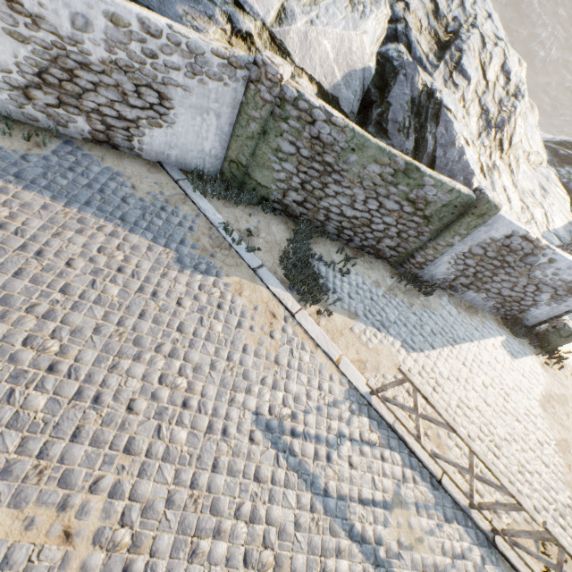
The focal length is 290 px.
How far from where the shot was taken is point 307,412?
218 inches

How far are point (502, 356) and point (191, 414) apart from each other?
32.8 ft

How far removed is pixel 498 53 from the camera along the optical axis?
13.2 meters

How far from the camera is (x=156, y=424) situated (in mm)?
4406

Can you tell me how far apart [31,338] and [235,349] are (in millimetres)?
3163

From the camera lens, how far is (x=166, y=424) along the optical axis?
4453 mm

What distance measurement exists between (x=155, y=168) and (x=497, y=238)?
31.6ft

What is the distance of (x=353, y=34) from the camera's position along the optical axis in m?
7.84

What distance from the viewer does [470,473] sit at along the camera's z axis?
5.48 m

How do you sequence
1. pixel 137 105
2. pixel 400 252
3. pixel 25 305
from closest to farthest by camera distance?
pixel 25 305
pixel 137 105
pixel 400 252

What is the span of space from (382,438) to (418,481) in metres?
1.04

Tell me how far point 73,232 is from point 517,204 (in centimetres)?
1609

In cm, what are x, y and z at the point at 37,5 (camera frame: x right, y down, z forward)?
(-430, -486, 496)

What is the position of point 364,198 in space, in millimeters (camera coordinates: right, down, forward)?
(2151, -2397, 7867)

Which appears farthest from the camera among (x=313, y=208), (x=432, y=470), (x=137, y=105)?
(x=313, y=208)

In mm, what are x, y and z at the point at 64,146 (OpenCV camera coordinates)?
(-5048, -3192, 6527)

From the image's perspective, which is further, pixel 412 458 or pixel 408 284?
pixel 408 284

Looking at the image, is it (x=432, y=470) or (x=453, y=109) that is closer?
(x=432, y=470)

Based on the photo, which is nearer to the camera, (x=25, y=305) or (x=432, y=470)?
(x=25, y=305)

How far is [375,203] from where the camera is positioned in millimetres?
7926

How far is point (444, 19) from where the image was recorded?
12344mm

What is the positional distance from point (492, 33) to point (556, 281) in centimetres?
1325

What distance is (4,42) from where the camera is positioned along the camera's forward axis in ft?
17.4
